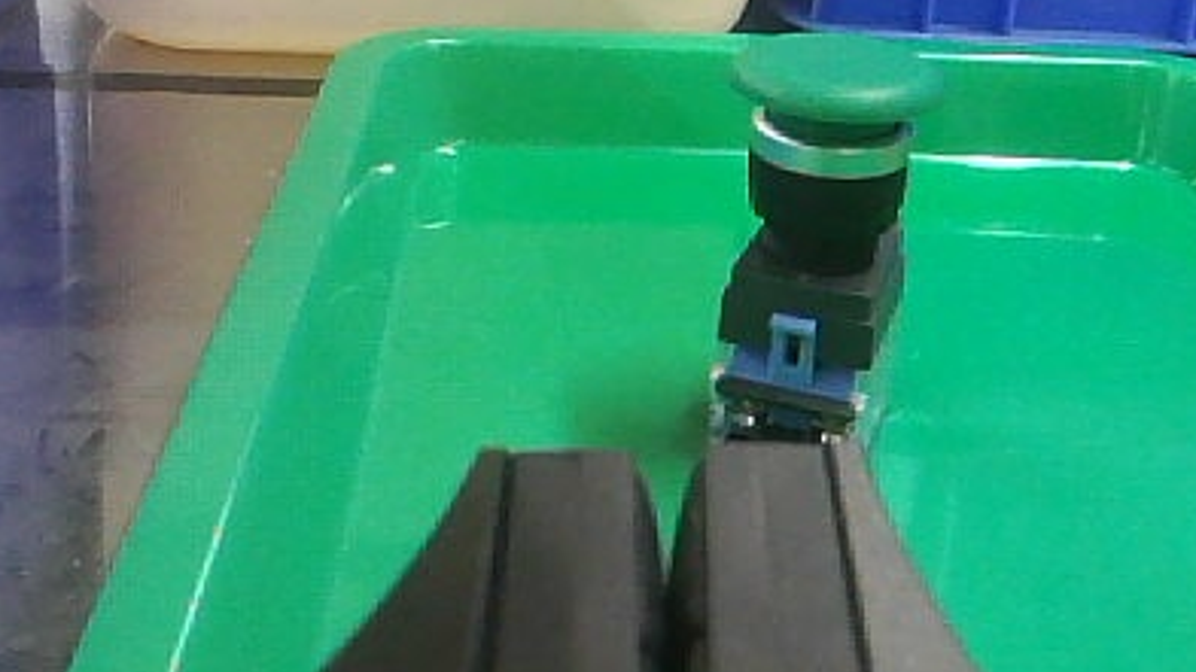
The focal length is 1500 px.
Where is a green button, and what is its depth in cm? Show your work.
Pixel: (832, 80)
Endpoints: (734, 80), (941, 80)
Span in the image = 941 - 734 = 207 px
True span ≈ 3.6 cm
Depth = focal length × true span / span in the image = 1500 × 3.6 / 207 = 26.1 cm
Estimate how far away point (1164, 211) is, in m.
0.403
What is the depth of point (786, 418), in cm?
27.0
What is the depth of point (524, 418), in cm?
29.3
